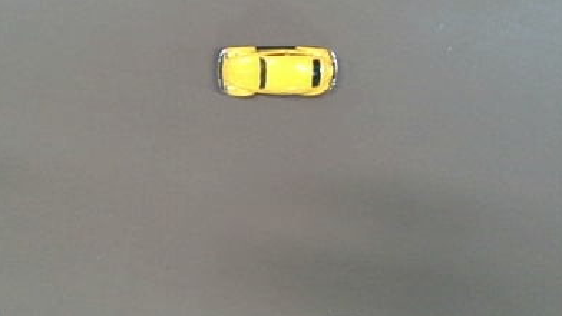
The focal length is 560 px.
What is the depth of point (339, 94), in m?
0.55
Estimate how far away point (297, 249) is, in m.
0.58
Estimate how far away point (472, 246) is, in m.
0.57
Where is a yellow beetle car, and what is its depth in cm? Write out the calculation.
Location: (278, 71)
Edges: (218, 71), (337, 71)
Apparent size = 337 - 218 = 119 px
Real size ≈ 11.2 cm
Depth = focal length × real size / apparent size = 560 × 11.2 / 119 = 52.7 cm
